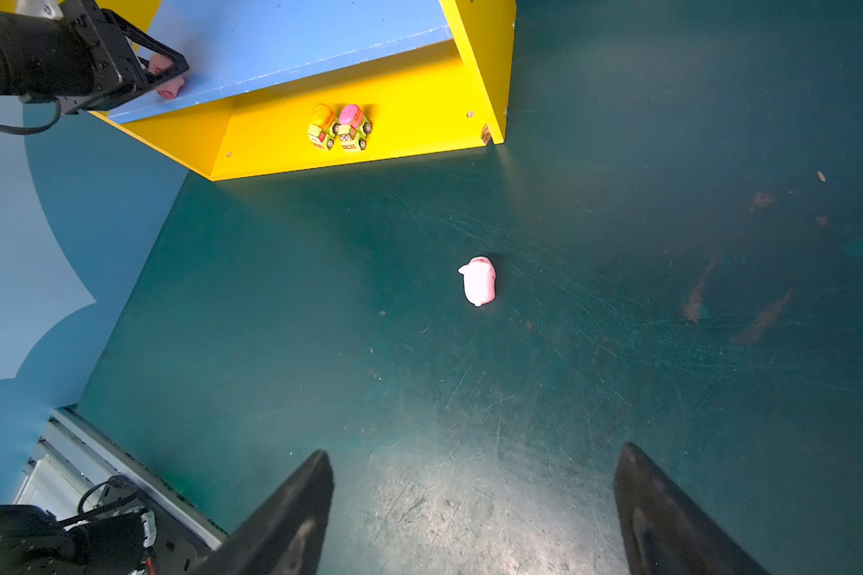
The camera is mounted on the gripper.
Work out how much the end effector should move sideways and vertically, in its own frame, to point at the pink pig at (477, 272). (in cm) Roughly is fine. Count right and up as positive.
[2, -5]
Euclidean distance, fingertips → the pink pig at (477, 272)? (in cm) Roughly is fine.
23
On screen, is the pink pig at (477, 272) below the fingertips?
no
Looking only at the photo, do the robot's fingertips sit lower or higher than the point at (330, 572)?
higher
